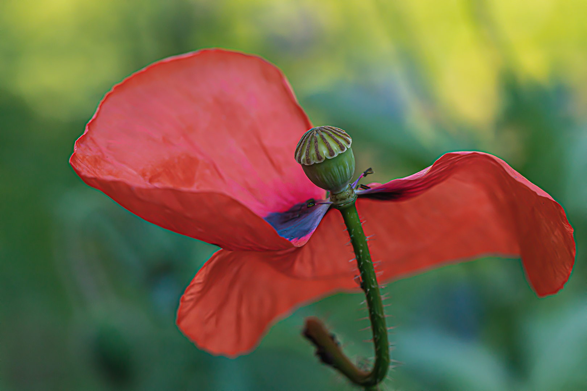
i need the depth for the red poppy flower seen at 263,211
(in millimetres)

The camera is 100 mm from the red poppy flower seen at 263,211.

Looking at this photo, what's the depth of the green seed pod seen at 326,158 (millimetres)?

The depth is 81 mm.

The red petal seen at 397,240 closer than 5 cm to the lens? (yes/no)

No

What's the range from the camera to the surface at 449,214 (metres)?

It's roughly 0.10 m from the lens.

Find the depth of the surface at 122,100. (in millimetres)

94 mm, roughly.

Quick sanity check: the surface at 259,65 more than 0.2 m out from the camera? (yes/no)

No

